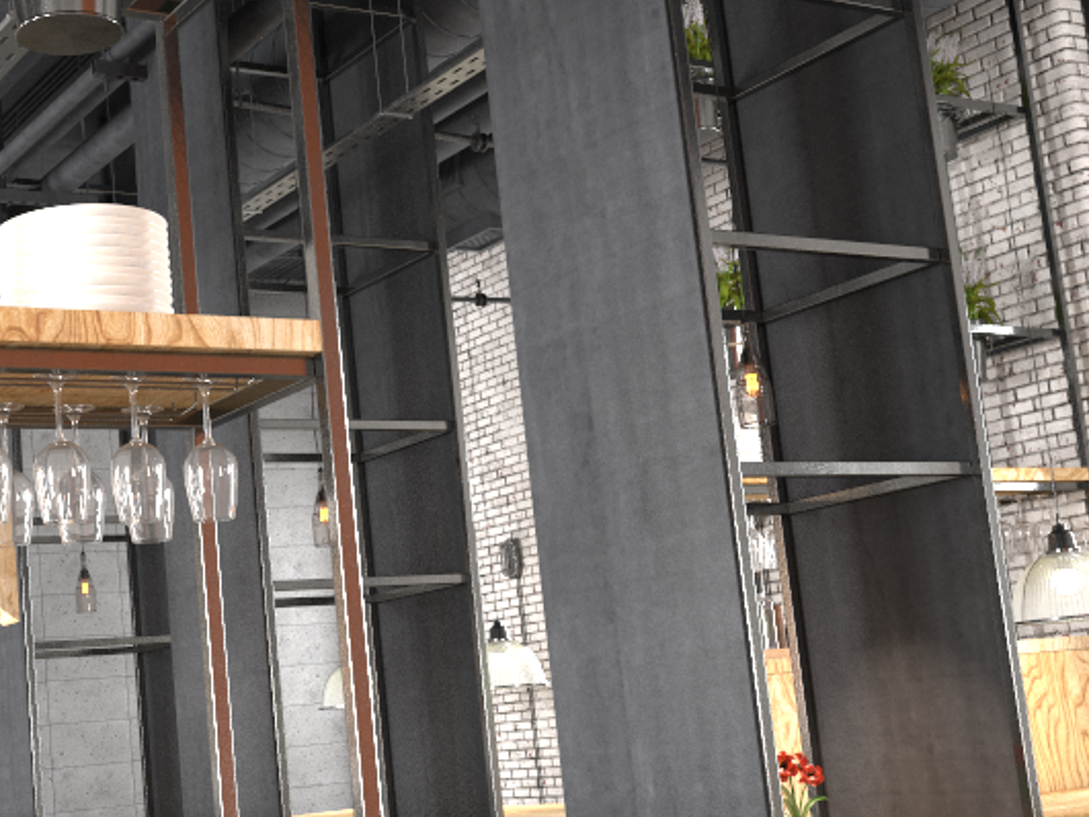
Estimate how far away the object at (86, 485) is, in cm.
357.3
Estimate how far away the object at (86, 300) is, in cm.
353.1
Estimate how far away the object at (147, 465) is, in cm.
364.8
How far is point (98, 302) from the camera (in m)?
3.510
